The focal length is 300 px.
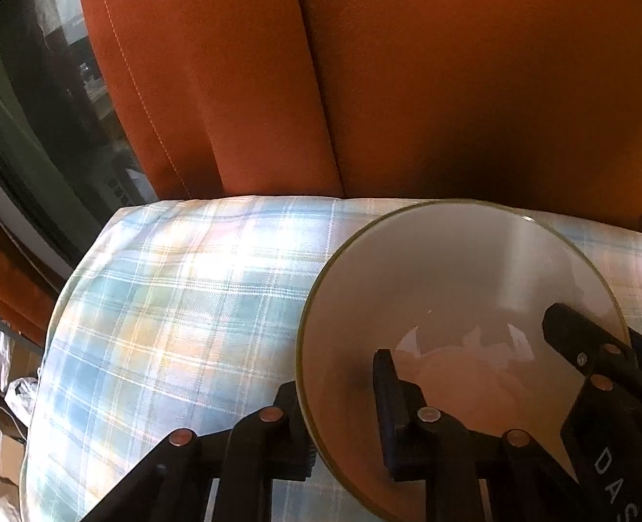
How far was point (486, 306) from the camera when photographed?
0.429 feet

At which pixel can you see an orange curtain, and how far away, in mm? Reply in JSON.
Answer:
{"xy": [441, 77], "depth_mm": 136}

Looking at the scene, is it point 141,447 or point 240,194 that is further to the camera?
point 240,194

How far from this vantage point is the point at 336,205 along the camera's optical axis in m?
0.21

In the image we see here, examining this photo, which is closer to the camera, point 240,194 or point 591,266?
point 591,266

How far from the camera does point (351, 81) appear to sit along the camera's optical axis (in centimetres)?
14.8

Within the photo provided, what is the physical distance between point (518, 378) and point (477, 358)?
0.03 meters

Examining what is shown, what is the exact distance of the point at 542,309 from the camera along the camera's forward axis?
0.357ft

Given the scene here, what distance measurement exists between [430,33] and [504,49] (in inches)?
1.67

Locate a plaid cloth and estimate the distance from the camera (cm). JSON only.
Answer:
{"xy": [175, 310], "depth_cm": 18.1}

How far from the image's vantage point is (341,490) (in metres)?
0.11

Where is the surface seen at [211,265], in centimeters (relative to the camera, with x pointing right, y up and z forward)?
(-7.5, -0.2, 19.7)

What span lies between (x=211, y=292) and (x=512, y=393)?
0.605ft

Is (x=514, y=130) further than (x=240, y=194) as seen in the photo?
No

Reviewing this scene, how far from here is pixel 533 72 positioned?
11.3 centimetres

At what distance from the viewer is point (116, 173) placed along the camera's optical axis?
0.98 m

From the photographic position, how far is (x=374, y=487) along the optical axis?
67 mm

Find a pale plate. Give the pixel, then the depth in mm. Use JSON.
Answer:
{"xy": [456, 291], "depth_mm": 134}

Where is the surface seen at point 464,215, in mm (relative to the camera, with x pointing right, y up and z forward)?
(62, 20, 119)

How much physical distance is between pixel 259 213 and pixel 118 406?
0.557 ft
